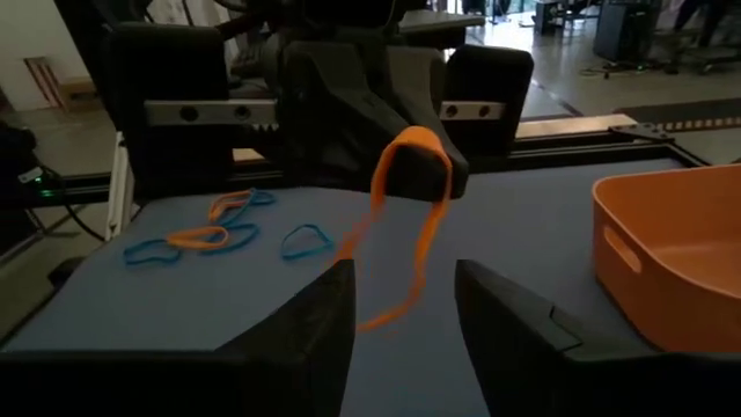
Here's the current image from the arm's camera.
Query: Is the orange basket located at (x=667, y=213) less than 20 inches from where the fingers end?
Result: yes
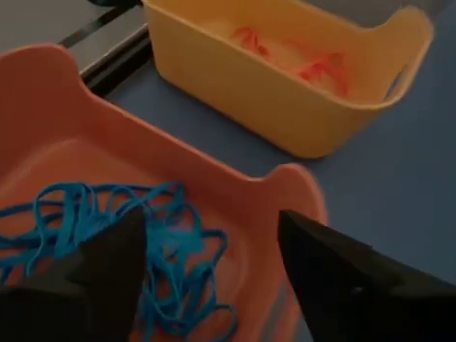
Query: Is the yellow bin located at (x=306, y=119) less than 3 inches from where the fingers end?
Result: no
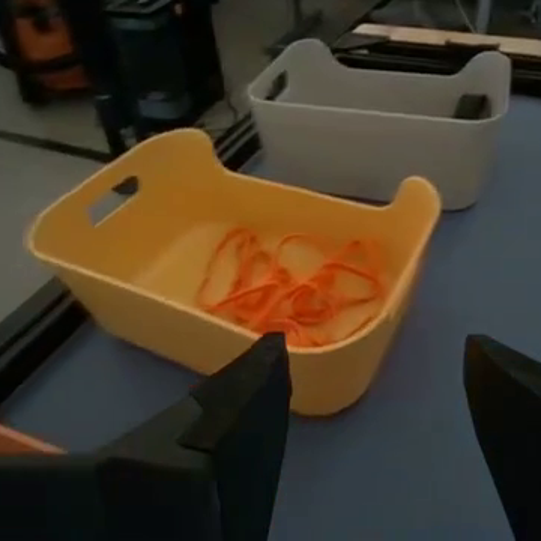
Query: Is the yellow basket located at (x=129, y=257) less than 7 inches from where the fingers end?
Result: no
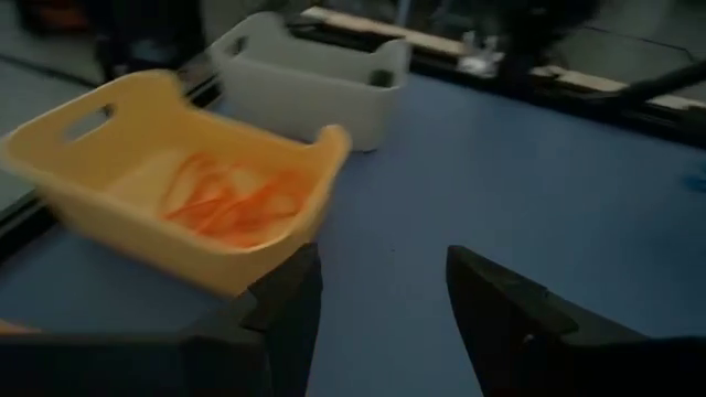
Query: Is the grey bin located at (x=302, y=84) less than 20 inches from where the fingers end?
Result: yes
